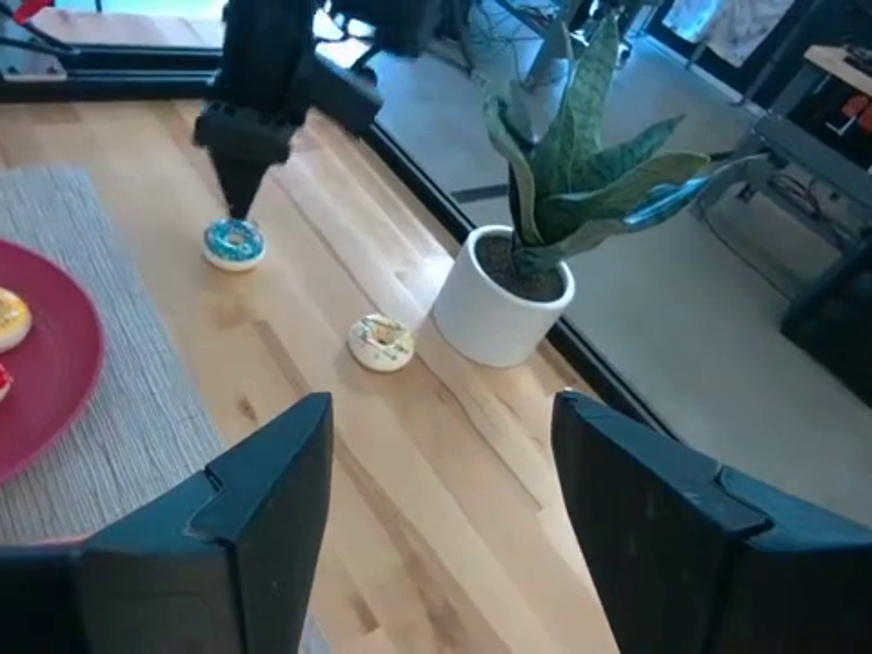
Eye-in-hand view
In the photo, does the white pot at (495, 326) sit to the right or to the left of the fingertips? right
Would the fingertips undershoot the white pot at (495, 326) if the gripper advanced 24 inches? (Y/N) N
